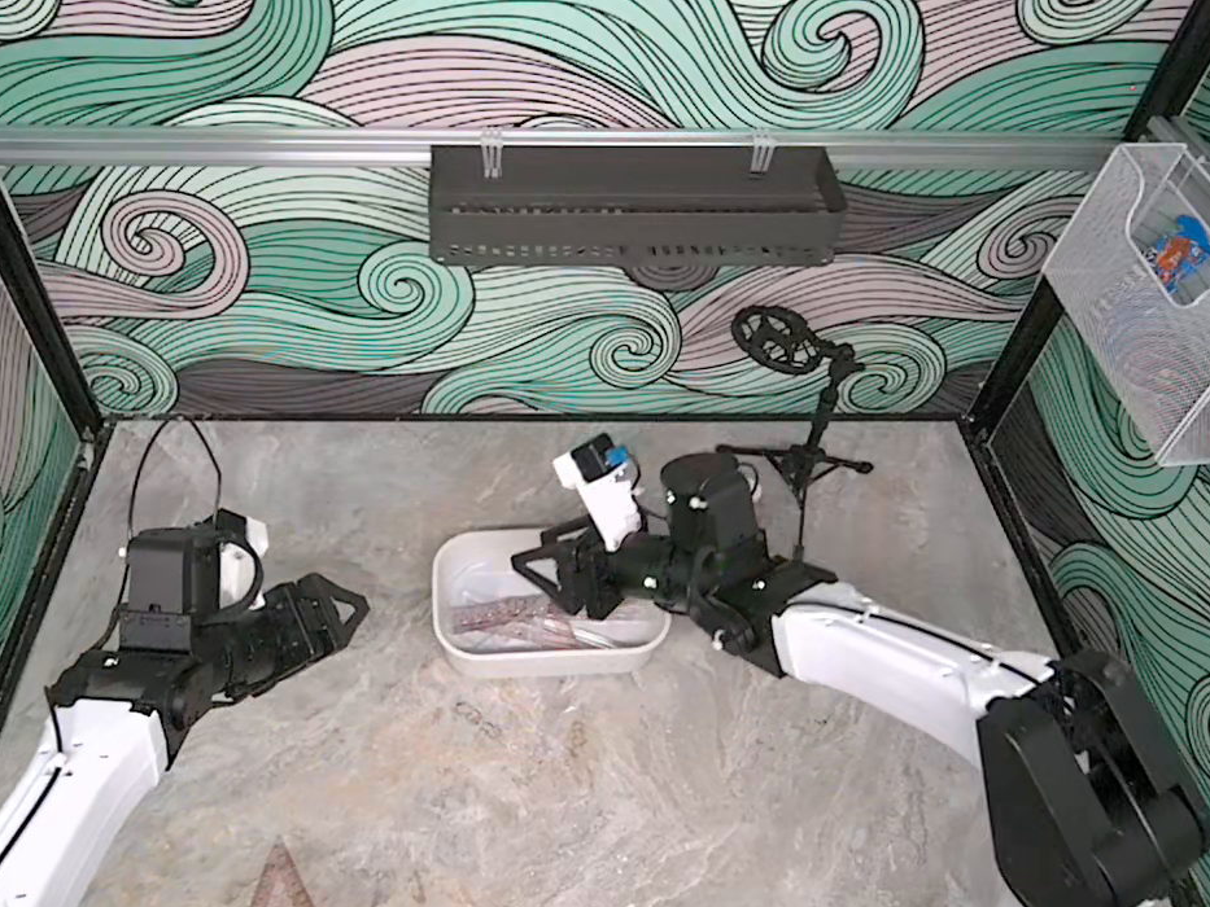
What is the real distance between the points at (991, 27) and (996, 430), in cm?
54.6
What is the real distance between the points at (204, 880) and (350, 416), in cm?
61.1
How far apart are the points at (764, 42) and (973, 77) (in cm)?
21.6
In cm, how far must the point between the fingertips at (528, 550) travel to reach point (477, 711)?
20.3
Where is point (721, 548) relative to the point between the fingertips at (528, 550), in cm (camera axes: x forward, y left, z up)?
-16.8, -13.8, 1.1
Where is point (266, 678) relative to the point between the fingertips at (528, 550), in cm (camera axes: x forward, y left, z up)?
-11.9, 21.4, -9.6
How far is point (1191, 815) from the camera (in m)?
0.490
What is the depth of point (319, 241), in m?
1.088
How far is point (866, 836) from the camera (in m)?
0.887
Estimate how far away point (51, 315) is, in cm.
113.7
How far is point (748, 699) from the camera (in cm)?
98.1
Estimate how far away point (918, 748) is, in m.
0.938
